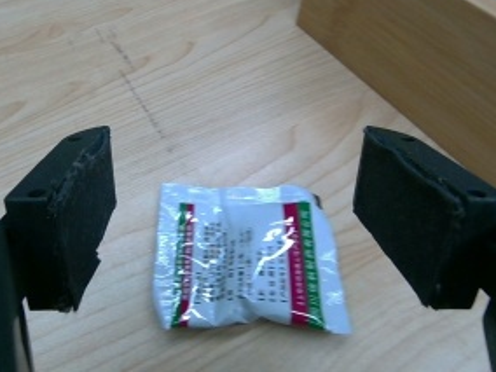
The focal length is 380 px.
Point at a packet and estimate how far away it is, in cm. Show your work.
Position in the image: (247, 261)
Edges: (158, 254), (336, 260)
Size in pixels = sqrt((336 - 158)^2 + (260 - 254)^2) = 178 px
Physical size ≈ 7.9 cm
Distance = focal length * physical size / size in pixels = 380 * 7.9 / 178 = 16.9 cm
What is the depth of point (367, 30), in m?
0.222
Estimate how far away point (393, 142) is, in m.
0.083
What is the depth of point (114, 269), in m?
0.171
